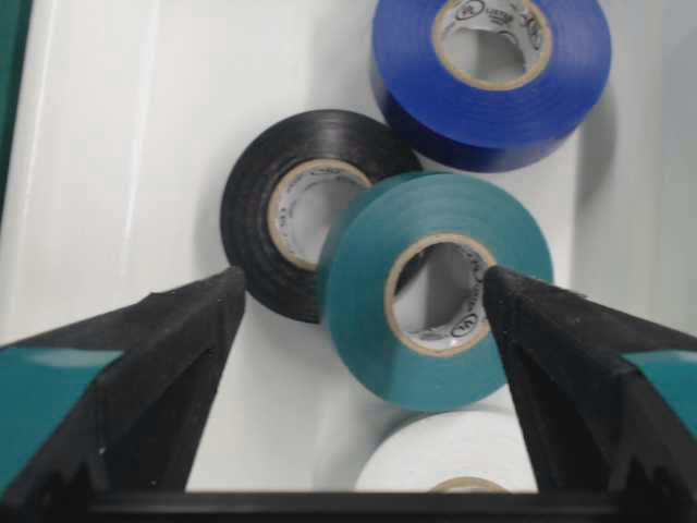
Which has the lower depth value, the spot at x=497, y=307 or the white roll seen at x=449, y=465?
The spot at x=497, y=307
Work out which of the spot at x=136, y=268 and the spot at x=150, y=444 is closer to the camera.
The spot at x=150, y=444
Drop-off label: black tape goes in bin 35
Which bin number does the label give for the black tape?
Bin 35
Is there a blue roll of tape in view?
Yes, there is a blue roll of tape near the top of the photo.
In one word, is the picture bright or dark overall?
Bright
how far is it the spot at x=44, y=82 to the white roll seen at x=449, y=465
0.188 m
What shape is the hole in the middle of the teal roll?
The hole in the middle of the teal roll is round.
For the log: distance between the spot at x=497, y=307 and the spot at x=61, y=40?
0.187 m
